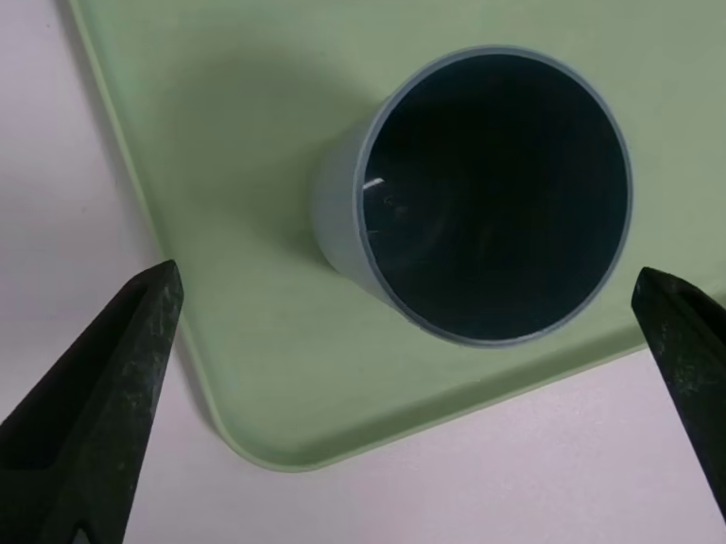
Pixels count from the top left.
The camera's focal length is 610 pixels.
distance camera pixel <601, 541>
Tell me briefly.
Answer:
Depth: 11.4 in.
distance camera pixel <683, 331>
Tell me briefly.
Answer:
Depth: 4.1 in.
distance camera pixel <447, 128>
Tell me briefly.
Answer:
Depth: 8.7 in.
distance camera pixel <530, 521>
Tell me briefly.
Answer:
Depth: 11.0 in.
distance camera pixel <511, 299>
Tell me briefly.
Answer:
Depth: 6.9 in.
distance camera pixel <411, 113>
Tell me briefly.
Answer:
Depth: 8.7 in.
Distance between pixel <411, 113> and pixel <601, 541> please
Tell me briefly.
Answer:
roughly 8.7 in
distance from camera to pixel <568, 47>? Tell me briefly.
Answer:
I'd say 10.2 in.
